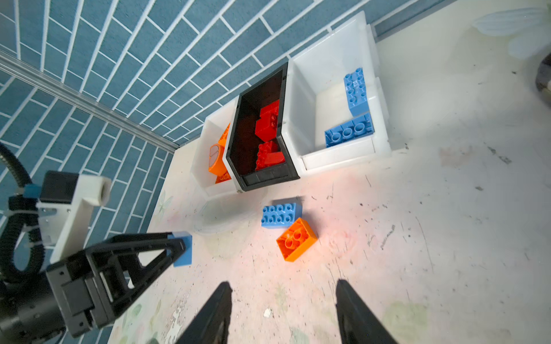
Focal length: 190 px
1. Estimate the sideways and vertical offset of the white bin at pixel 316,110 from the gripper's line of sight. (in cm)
right 7 centimetres / up 3 centimetres
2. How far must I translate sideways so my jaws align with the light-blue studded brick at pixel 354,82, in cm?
right 11 centimetres
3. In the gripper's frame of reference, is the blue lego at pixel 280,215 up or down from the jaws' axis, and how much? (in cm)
down 9 centimetres
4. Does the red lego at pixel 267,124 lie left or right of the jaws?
left
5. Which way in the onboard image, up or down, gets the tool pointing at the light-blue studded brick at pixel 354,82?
up
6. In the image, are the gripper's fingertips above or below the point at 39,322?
above
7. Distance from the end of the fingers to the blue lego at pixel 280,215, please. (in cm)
20 centimetres
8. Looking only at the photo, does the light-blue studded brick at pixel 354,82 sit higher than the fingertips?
yes
